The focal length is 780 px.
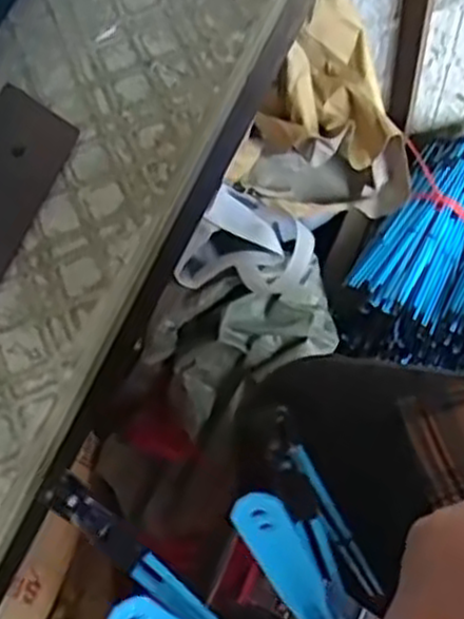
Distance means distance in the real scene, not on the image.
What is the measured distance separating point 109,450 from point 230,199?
1.112 feet

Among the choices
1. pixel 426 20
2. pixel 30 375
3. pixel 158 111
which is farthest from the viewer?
pixel 426 20

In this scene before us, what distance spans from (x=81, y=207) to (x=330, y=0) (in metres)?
0.627

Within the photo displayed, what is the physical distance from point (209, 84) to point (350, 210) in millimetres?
599

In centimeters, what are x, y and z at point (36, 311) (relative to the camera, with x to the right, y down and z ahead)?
(-7.6, 0.1, 31.0)

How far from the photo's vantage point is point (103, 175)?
1.093ft

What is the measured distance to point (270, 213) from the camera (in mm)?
935

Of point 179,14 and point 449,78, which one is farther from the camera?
point 449,78

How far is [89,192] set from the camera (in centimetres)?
33.1

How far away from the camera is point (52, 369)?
299 mm

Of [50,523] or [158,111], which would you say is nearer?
[158,111]

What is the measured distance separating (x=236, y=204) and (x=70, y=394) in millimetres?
645

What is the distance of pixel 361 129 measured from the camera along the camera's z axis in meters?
0.861

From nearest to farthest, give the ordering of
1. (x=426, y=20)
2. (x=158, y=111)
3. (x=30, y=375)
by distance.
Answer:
(x=30, y=375) → (x=158, y=111) → (x=426, y=20)

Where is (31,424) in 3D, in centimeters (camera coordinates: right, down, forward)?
(-7.3, 4.2, 29.1)

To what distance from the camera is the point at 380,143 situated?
0.866 m

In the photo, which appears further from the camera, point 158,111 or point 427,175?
point 427,175

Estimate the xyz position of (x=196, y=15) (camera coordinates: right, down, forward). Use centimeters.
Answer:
(-1.6, -13.7, 36.5)

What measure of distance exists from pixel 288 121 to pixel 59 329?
64.0 centimetres

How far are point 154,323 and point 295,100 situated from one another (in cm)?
29.8

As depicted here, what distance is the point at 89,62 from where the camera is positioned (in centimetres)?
35.9

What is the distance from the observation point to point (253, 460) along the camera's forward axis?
0.611 metres

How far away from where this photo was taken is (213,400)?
97.7 centimetres
